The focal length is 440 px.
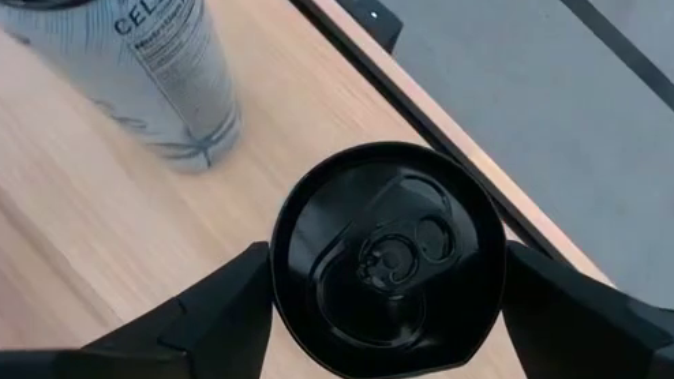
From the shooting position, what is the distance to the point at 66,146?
0.252 meters

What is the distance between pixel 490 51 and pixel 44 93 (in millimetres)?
1254

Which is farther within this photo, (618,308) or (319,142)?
(319,142)

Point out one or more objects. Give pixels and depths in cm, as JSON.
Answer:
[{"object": "black-topped can", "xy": [388, 262], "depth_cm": 9.9}]

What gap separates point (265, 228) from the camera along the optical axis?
256 mm

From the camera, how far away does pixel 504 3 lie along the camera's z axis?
131.9 cm

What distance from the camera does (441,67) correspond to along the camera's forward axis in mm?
1251

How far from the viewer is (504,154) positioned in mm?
1237

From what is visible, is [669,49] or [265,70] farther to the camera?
[669,49]

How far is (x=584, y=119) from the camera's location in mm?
1295

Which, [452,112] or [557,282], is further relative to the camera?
[452,112]

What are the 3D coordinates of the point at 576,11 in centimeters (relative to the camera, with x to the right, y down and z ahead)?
(75.8, -56.3, 135.6)

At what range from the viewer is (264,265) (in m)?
0.091

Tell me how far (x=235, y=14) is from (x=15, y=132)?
0.466 ft

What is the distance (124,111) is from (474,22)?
51.78 inches

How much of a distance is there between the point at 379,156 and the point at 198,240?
6.83 inches

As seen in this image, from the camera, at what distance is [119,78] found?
0.452 feet

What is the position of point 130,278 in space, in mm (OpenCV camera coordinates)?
(-113, 49, 244)
